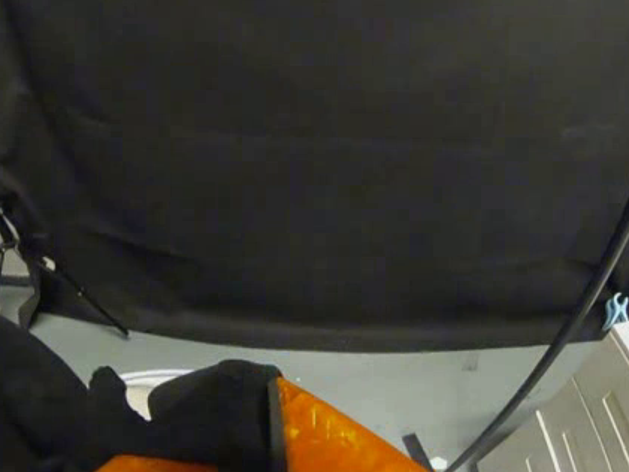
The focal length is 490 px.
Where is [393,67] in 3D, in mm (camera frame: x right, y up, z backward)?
(141, 315, -755)

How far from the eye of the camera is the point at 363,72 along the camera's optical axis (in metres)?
0.759

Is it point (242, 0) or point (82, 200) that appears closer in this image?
point (242, 0)

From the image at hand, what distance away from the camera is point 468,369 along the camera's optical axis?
3.741 feet

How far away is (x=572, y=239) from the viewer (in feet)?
3.304

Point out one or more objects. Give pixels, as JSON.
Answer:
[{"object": "white ribbed panel", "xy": [601, 463]}, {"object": "black garment", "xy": [212, 404]}]

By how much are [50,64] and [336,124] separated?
1.743 feet

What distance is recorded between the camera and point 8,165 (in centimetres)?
79.5

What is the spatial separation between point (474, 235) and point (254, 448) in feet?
3.075

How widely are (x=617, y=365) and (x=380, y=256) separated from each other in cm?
55.8

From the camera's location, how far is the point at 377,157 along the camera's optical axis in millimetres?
858

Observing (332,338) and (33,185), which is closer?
(33,185)

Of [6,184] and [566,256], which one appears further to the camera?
[566,256]

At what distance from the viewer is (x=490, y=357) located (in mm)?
1166

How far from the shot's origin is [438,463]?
93.5 cm

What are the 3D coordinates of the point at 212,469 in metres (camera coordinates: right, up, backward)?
(-0.021, -0.065, -0.101)

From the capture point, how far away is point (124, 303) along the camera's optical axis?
1047 mm

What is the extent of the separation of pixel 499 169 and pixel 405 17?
0.382m
